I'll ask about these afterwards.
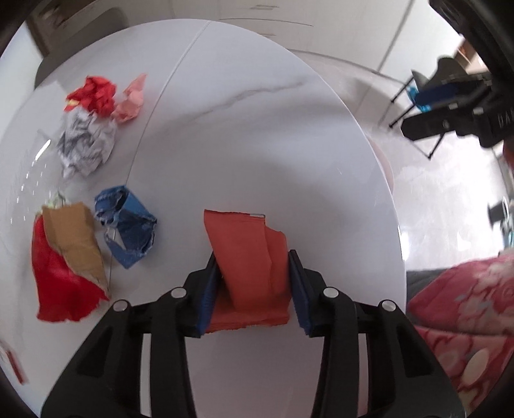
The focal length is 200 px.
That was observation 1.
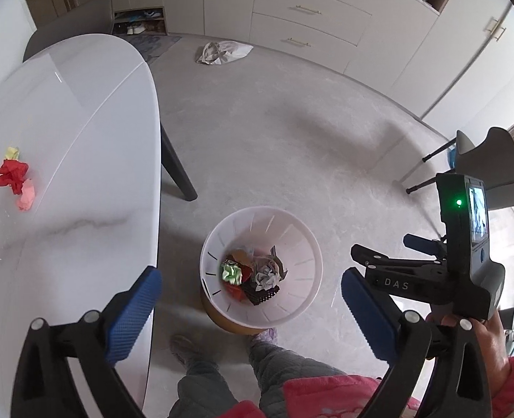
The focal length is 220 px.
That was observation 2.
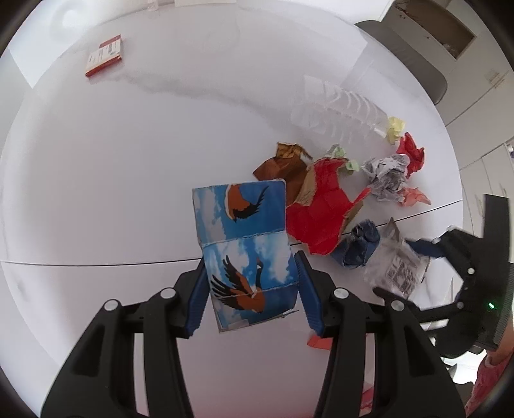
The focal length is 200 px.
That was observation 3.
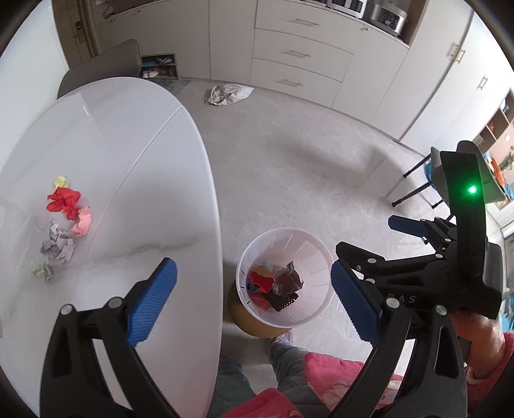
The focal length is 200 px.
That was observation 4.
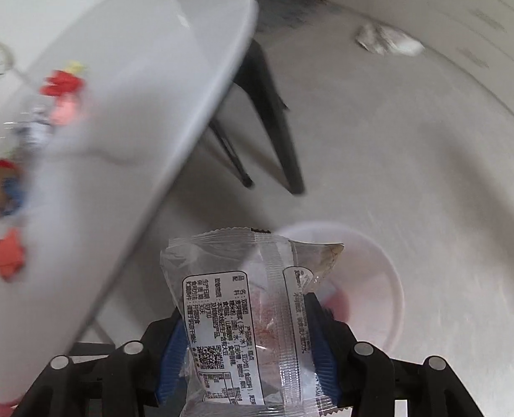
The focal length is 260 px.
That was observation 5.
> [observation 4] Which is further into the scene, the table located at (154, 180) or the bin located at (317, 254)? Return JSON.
{"answer": "bin"}
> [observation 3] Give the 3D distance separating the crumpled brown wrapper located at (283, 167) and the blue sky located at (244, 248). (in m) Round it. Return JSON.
{"answer_m": 0.12}
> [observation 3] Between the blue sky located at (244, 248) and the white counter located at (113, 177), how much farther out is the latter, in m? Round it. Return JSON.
{"answer_m": 0.08}
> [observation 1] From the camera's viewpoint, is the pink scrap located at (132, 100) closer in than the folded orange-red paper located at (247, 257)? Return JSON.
{"answer": false}
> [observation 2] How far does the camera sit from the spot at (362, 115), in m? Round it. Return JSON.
{"answer_m": 1.34}
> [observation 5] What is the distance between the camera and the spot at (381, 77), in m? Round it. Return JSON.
{"answer_m": 1.11}
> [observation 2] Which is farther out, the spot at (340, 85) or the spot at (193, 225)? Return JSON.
{"answer": "spot at (340, 85)"}
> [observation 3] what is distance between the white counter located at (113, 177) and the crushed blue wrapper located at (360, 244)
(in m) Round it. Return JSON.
{"answer_m": 0.27}
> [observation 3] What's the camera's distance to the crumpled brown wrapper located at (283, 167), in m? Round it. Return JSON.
{"answer_m": 0.19}
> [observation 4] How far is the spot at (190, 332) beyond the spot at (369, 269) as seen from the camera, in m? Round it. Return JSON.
{"answer_m": 0.07}
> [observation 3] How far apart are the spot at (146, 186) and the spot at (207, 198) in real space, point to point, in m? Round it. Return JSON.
{"answer_m": 0.12}
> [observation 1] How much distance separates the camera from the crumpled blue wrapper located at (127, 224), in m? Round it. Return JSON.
{"answer_m": 0.12}
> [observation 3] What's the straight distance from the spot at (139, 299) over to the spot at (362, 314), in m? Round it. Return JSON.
{"answer_m": 0.19}
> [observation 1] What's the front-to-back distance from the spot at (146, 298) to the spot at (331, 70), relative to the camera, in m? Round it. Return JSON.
{"answer_m": 1.20}
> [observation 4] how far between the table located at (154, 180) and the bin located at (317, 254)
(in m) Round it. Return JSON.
{"answer_m": 0.44}
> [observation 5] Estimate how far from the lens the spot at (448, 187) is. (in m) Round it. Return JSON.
{"answer_m": 0.85}
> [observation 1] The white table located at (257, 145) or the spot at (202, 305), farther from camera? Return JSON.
{"answer": "white table located at (257, 145)"}
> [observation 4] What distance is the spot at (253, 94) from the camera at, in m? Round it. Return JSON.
{"answer_m": 1.58}
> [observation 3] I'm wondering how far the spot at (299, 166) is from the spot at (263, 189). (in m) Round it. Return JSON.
{"answer_m": 0.10}
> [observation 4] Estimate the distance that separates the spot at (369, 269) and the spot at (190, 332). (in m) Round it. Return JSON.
{"answer_m": 0.20}
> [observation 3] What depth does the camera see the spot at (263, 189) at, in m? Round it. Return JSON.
{"answer_m": 0.10}
